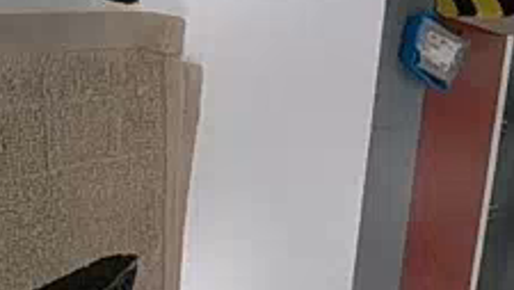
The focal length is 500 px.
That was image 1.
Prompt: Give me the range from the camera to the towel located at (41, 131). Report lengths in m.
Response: About 0.23 meters

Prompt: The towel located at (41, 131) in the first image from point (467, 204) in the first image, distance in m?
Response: About 2.61 meters

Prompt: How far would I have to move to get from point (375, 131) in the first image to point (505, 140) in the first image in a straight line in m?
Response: About 1.40 meters

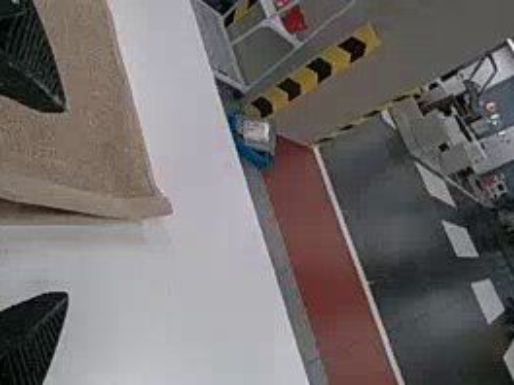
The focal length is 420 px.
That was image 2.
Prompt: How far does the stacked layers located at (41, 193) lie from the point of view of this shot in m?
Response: About 0.23 meters

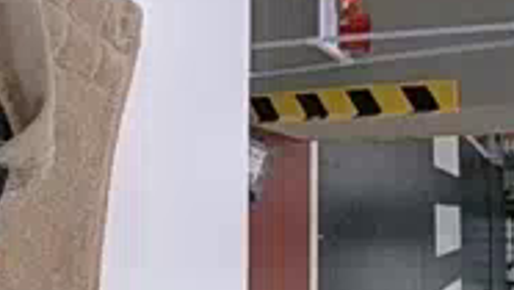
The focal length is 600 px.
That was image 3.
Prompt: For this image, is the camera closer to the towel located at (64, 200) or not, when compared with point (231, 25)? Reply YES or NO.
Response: YES

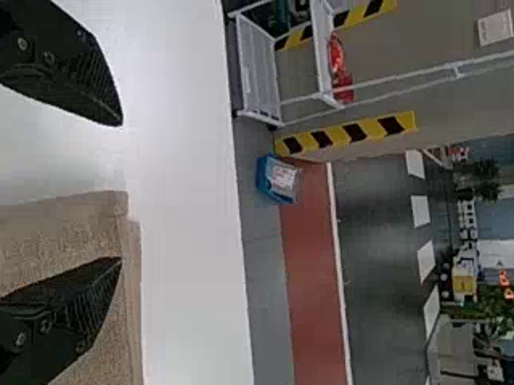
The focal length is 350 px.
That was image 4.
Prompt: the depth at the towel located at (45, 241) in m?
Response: About 0.22 meters

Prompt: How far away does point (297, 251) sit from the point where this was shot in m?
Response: About 2.28 meters

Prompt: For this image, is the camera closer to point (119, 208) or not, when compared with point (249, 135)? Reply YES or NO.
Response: YES

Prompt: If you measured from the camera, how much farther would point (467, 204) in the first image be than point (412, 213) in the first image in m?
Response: About 0.39 meters

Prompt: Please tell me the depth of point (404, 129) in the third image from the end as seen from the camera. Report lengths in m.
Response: About 6.61 meters

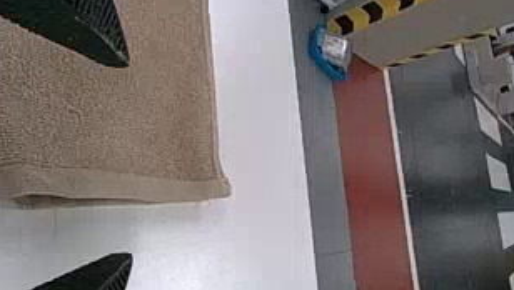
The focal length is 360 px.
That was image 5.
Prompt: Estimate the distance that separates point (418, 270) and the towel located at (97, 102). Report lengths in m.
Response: About 2.91 meters

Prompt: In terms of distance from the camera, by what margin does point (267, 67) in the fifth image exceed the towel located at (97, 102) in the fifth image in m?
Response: About 0.16 meters

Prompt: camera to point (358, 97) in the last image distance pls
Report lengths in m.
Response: About 2.46 meters

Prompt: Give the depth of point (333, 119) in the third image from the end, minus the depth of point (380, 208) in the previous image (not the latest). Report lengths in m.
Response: -1.94 meters

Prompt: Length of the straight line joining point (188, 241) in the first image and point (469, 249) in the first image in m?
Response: About 2.70 meters

